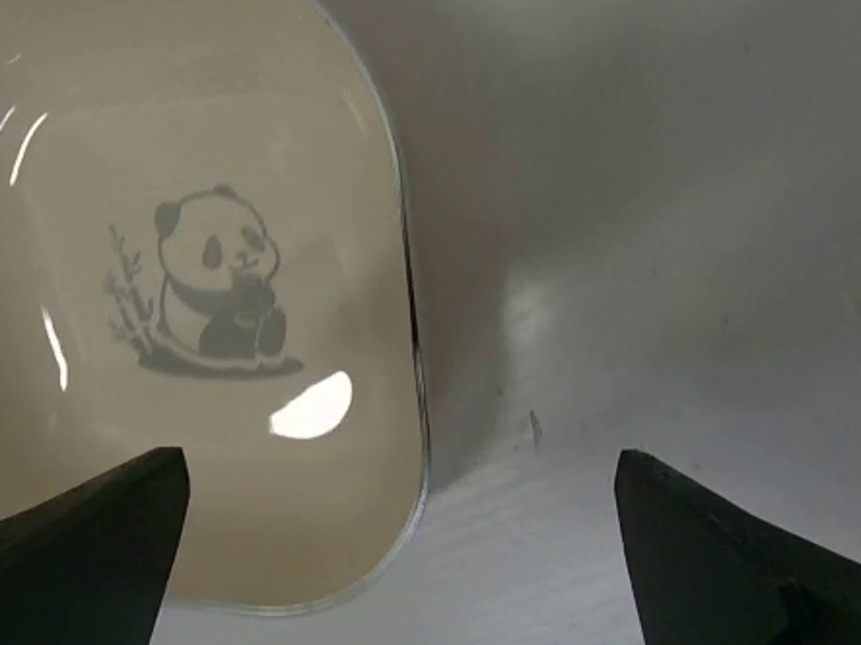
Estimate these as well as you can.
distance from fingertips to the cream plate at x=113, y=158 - 11.2 cm
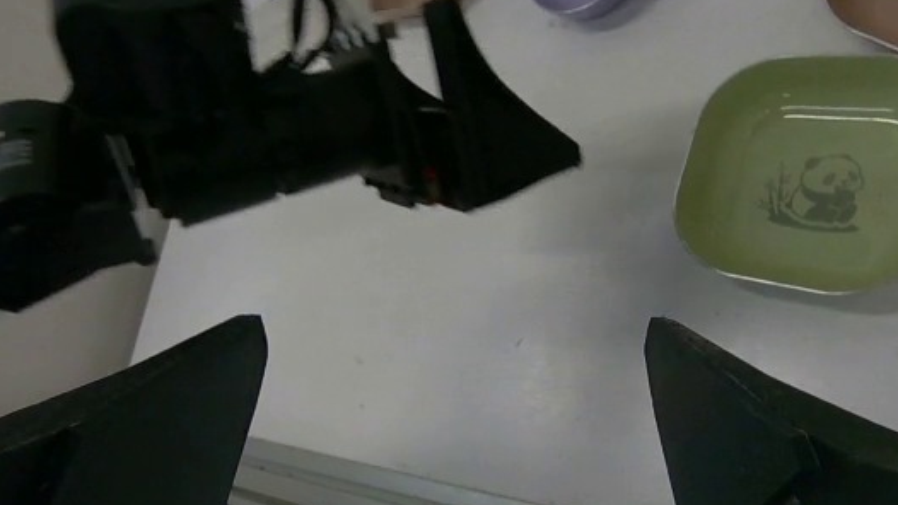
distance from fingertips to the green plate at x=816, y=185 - 33.7 cm
